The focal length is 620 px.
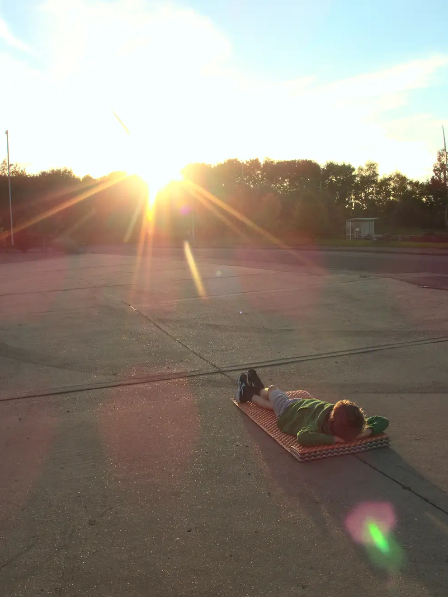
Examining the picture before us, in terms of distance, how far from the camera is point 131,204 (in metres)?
59.4

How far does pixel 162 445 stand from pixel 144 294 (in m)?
8.35

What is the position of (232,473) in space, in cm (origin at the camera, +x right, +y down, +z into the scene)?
(5, 115, 404)

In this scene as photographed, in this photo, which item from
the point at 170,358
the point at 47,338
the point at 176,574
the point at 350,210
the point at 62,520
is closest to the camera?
the point at 176,574

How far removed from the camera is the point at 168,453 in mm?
4400

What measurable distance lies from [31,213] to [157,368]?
44571 mm

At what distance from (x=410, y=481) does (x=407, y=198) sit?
62.7 m

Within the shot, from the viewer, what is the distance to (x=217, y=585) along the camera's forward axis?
9.24ft

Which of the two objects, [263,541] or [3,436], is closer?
[263,541]

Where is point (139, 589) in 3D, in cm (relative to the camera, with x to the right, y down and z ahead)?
(-39, 133, 282)

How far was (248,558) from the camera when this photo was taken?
3.03m

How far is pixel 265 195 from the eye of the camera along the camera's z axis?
67.8 m

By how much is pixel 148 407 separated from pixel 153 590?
9.01 ft

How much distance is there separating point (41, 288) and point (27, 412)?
31.1 feet

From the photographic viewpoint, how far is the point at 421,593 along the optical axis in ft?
8.84

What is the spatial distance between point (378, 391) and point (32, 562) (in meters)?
3.64

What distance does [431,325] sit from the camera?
881cm

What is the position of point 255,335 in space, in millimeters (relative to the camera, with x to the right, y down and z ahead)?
(439, 510, 8529)

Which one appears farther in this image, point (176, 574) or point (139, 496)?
point (139, 496)

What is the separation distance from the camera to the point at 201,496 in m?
3.72

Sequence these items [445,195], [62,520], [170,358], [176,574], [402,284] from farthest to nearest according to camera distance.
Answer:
[445,195]
[402,284]
[170,358]
[62,520]
[176,574]

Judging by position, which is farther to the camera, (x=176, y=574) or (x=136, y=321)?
(x=136, y=321)

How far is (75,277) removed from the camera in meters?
16.8
